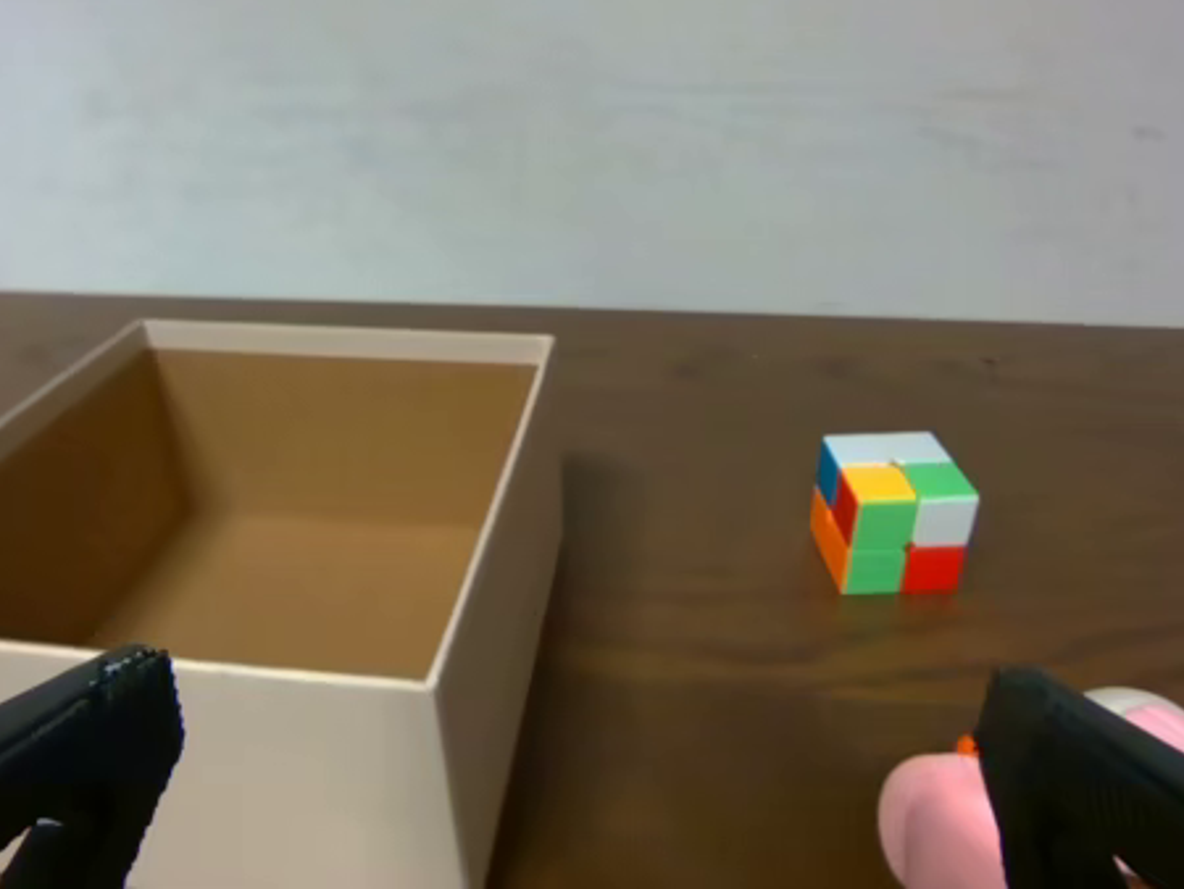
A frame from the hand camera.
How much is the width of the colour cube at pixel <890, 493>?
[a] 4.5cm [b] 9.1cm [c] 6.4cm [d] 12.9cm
[c]
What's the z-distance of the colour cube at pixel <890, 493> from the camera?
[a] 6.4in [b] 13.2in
[b]
